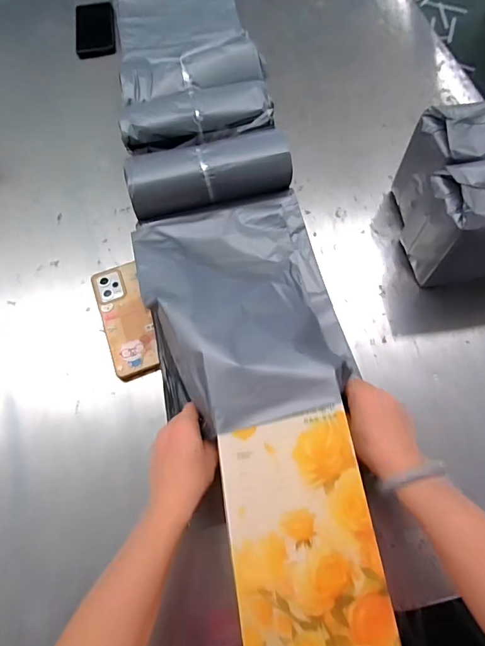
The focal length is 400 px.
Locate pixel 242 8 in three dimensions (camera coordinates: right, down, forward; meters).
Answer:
(0.001, -0.669, 0.856)

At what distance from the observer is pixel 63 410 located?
50.0 cm

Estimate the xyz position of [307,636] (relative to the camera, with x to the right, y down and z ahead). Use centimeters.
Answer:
(5.3, 25.6, 32.9)

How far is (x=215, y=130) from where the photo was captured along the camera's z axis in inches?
24.25

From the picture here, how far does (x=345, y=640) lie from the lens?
327mm

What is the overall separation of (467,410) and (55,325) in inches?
21.16

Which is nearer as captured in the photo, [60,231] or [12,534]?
[12,534]

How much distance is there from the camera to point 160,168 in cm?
57.0

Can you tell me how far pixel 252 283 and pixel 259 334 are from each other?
0.096 metres

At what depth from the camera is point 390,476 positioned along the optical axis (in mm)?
384

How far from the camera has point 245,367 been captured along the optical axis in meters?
0.406

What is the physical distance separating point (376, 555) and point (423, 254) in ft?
1.155

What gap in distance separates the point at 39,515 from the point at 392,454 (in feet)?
1.277

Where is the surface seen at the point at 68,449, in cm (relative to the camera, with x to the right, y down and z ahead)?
(-20.8, 15.2, 48.2)

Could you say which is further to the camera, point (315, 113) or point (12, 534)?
point (315, 113)

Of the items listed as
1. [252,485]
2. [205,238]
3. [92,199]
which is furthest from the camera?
[92,199]

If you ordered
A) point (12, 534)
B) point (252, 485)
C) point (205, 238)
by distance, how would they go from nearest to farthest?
point (252, 485) < point (12, 534) < point (205, 238)

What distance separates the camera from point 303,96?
0.719 m

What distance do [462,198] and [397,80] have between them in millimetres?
390

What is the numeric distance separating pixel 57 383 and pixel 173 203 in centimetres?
29.5

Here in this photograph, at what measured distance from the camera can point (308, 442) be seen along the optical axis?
383 millimetres

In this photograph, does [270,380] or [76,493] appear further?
[76,493]

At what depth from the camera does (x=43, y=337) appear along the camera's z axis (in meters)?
0.546
